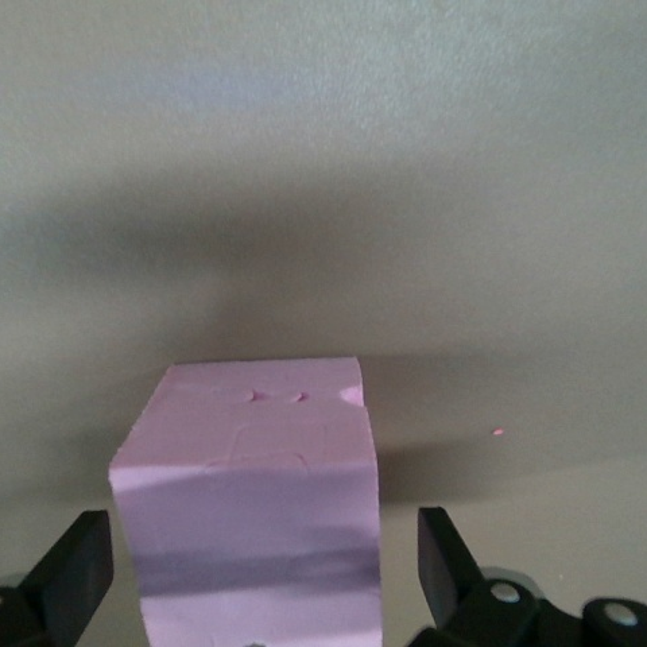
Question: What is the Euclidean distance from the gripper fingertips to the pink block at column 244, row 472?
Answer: That's about 58mm.

